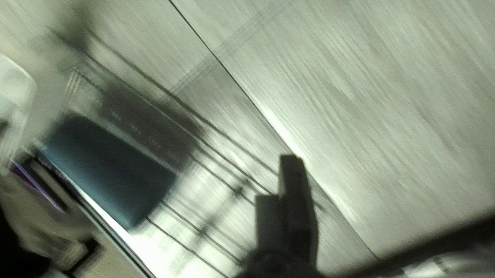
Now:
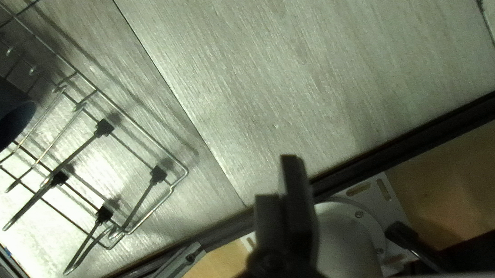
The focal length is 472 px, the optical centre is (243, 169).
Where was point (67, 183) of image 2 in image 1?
[210, 237]
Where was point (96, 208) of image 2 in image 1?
[236, 257]
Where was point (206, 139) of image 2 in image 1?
[333, 198]
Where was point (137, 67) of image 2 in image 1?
[264, 139]
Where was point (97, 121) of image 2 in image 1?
[231, 186]
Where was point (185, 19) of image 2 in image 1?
[305, 94]
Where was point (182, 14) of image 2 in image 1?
[302, 90]
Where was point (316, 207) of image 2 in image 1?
[453, 265]
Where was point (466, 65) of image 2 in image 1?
out of view
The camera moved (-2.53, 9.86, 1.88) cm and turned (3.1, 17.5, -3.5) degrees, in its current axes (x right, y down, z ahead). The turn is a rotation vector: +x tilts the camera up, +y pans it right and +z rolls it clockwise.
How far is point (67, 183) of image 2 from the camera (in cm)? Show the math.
Match in image 1: (210, 237)
Lens distortion: small
Corrected for the turn = (210, 237) rotated by (-3.1, -17.5, 3.5) degrees = (51, 263)
Parallax in y = 263 - 183 = 80 px
Pixels from centre = 263 - 169 = 94 px
Depth = (focal length * move down - pixels from centre * move ahead) / parallax = (472 * 9.86 - 94 * 1.88) / 80 = (4653.92 - 176.72) / 80 = 4477.2 / 80 = 56.0 cm
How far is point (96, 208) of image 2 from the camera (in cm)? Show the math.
Match in image 1: (236, 257)
Lens distortion: small
Corrected for the turn = (236, 257) rotated by (-3.1, -17.5, 3.5) degrees = (79, 284)
Parallax in y = 284 - 208 = 76 px
Pixels from centre = 284 - 169 = 115 px
Depth = (focal length * move down - pixels from centre * move ahead) / parallax = (472 * 9.86 - 115 * 1.88) / 76 = (4653.92 - 216.2) / 76 = 4437.72 / 76 = 58.4 cm
